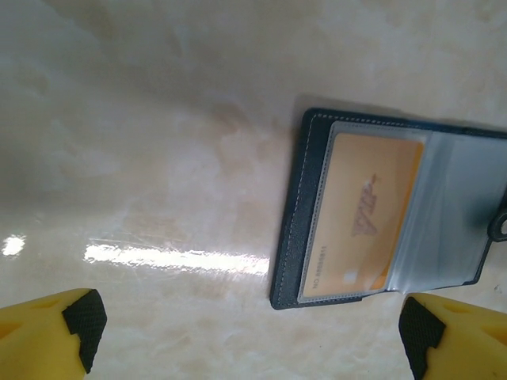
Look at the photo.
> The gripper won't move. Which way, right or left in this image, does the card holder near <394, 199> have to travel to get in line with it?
left
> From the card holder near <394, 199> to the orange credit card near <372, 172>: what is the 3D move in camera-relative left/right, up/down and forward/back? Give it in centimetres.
1.6 cm to the left; 1.4 cm up; 0.9 cm back
